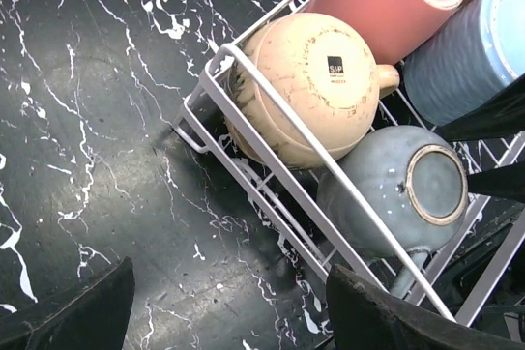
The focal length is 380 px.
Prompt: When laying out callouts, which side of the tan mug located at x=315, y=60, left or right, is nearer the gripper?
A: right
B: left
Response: B

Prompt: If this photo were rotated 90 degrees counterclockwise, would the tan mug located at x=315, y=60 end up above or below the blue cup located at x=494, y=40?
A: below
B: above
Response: A

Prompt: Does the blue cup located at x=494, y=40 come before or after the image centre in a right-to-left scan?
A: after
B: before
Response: B

